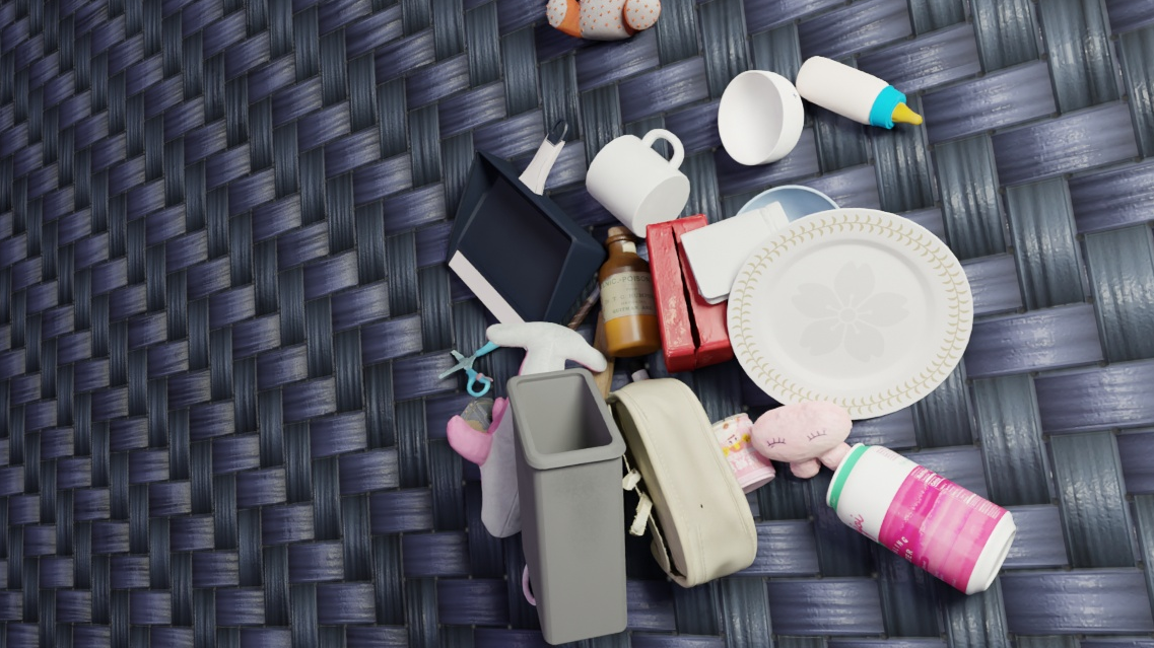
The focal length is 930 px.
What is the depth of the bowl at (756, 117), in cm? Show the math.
Opposite edges: (760, 70), (760, 165)
Real size ≈ 10.8 cm
Size in pixels = 165 - 70 = 95 px
Distance = focal length · real size / size in pixels = 930 · 10.8 / 95 = 105.7 cm
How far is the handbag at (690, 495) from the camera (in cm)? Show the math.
Opposite edges: (654, 379), (714, 580)
Real size ≈ 23.2 cm
Size in pixels = √((714 - 654)² + (580 - 379)²) = 210 px
Distance = focal length · real size / size in pixels = 930 · 23.2 / 210 = 102.7 cm
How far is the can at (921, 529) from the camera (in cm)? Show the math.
Opposite edges: (835, 469), (1003, 562)
Real size ≈ 19.0 cm
Size in pixels = √((1003 - 835)² + (562 - 469)²) = 192 px
Distance = focal length · real size / size in pixels = 930 · 19.0 / 192 = 92.0 cm
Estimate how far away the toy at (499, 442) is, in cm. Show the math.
Opposite edges: (581, 334), (481, 520)
Real size ≈ 25.9 cm
Size in pixels = √((581 - 481)² + (520 - 334)²) = 211 px
Distance = focal length · real size / size in pixels = 930 · 25.9 / 211 = 114.2 cm
